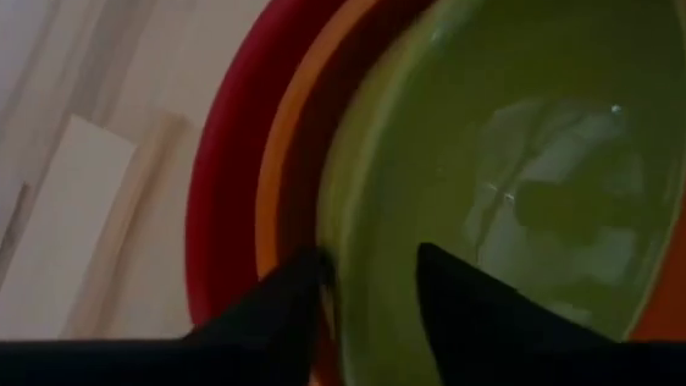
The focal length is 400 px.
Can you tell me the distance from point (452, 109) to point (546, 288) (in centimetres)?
8.6

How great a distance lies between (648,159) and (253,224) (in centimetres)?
15.8

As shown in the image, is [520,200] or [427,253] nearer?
[427,253]

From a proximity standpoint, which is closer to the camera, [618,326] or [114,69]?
[618,326]

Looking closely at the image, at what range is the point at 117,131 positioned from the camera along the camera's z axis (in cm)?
22.8

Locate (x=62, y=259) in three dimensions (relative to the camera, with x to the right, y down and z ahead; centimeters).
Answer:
(-17.1, 4.1, 23.8)

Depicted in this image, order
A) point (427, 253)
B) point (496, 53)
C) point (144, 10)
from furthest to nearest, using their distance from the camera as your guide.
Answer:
point (144, 10), point (496, 53), point (427, 253)

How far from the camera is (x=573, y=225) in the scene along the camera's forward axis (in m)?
0.160

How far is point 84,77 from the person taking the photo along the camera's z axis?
0.736 ft

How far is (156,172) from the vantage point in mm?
230

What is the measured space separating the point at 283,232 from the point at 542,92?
0.107 metres

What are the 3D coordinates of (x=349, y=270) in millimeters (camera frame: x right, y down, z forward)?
(2, 22, 110)

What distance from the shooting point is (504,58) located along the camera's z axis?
13.3cm

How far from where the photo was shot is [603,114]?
0.155 m

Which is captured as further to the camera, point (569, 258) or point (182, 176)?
point (182, 176)

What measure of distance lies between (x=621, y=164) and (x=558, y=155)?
2.8 centimetres

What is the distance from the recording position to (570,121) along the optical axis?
0.154 meters

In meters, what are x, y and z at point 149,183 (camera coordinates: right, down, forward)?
(-0.114, -0.005, 0.231)

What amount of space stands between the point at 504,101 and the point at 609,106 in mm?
47

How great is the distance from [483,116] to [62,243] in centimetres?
24.7

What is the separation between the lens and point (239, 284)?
12.8 centimetres

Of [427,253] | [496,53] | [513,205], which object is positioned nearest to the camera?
[427,253]

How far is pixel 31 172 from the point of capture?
0.232m
